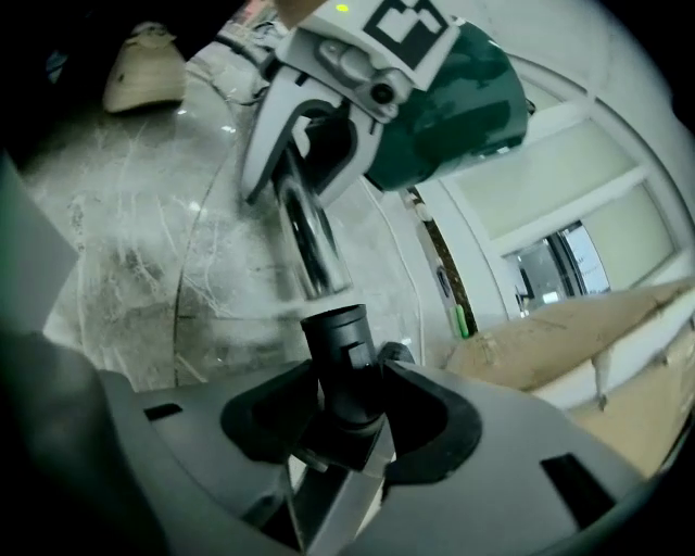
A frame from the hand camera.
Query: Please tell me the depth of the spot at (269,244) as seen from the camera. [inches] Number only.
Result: 6.2
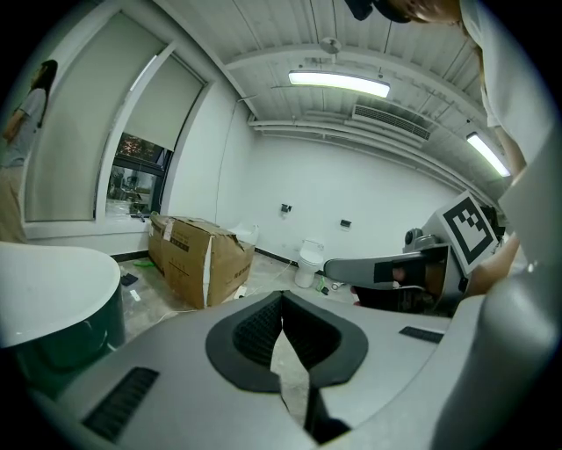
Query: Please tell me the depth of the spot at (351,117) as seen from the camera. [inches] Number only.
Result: 62.2
